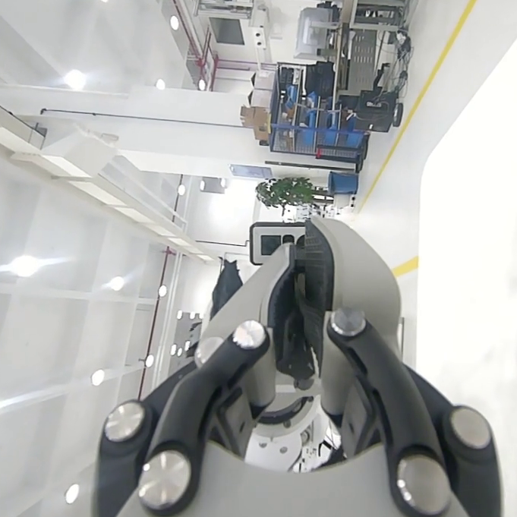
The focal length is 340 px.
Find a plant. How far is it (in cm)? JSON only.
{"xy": [276, 193], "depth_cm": 611.0}
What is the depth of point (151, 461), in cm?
6.0
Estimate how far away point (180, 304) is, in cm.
777.4
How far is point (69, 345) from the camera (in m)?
5.45
